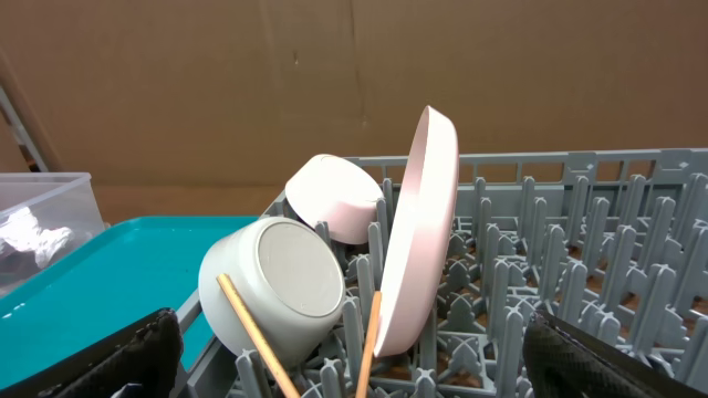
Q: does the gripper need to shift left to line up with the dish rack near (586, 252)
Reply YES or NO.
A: NO
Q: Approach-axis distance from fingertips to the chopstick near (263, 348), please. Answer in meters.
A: approx. 0.085 meters
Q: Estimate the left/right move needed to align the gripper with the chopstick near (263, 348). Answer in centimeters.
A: 5.2 centimeters left
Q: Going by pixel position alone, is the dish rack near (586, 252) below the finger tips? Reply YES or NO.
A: NO
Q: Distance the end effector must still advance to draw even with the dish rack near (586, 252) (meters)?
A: approx. 0.244 meters
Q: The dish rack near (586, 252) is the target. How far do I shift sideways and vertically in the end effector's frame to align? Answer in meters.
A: 0.244 meters right, then 0.135 meters down
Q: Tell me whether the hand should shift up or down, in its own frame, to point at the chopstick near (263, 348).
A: down
